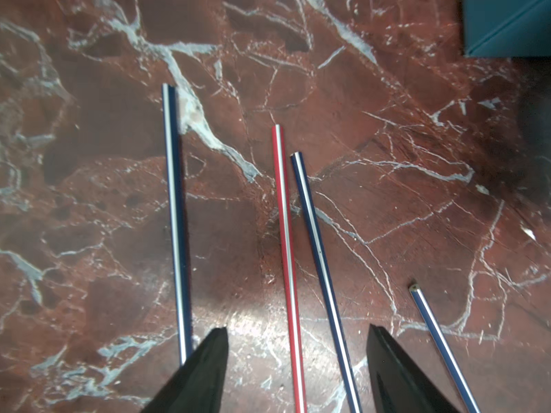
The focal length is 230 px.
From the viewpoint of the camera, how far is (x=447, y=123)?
0.485 feet

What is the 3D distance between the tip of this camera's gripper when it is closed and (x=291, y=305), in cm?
5.1

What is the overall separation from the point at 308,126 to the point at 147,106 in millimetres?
94

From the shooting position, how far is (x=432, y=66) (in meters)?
0.146

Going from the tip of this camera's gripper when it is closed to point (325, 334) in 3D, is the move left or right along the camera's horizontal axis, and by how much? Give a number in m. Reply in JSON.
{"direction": "right", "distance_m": 0.024}

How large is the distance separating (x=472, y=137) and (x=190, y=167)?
18.9 cm

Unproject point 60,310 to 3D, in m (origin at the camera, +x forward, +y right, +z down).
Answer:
(0.142, -0.119, 0.055)

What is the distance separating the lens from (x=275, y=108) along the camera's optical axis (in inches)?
5.64

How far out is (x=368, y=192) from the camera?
0.147 metres

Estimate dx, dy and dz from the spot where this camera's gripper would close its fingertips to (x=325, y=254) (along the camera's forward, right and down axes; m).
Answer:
(0.050, 0.023, -0.021)

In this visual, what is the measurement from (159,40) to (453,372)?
0.274 m

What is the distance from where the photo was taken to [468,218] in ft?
0.494

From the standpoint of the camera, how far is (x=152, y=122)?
0.141m

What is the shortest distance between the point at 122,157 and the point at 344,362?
0.588 feet

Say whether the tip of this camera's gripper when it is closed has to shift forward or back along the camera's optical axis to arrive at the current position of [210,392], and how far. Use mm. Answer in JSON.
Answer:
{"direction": "back", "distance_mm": 19}

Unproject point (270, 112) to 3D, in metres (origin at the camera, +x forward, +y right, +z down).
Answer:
(0.143, -0.002, -0.054)

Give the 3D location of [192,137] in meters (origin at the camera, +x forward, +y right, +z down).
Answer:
(0.142, -0.048, -0.038)

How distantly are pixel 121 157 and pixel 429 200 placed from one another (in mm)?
194

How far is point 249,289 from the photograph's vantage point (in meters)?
0.146

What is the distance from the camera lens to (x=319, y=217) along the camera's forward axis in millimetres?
146

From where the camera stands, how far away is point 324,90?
14.4 cm

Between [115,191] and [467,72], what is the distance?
23.7 cm
